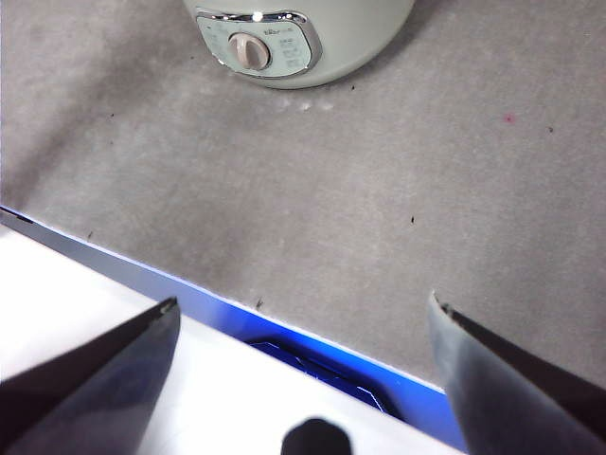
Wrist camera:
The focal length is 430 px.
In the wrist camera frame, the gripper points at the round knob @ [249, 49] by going up.
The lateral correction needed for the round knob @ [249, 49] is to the left.
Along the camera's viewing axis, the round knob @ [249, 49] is 382 mm out.
